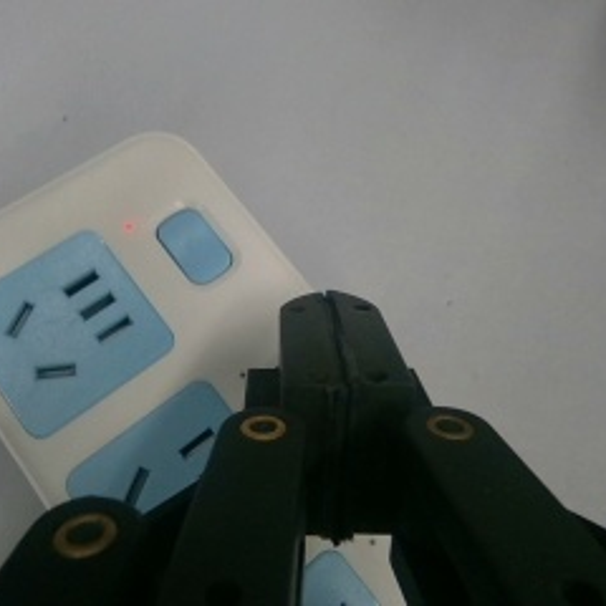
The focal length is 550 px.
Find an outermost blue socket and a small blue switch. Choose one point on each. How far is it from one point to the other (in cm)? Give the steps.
Outermost blue socket: pixel (64, 329), depth ≈ 11.5 cm
Small blue switch: pixel (195, 246), depth ≈ 12.5 cm
Offset across the image ≈ 3.2 cm
Depth offset = 12.5 - 11.5 = 1.0 cm
Straight-line distance = sqrt(offset across the image^2 + depth offset^2) = sqrt(3.2^2 + 1.0^2) = 3.4 cm
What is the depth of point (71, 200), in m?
0.12
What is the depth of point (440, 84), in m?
0.19
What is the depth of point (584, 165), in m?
0.18
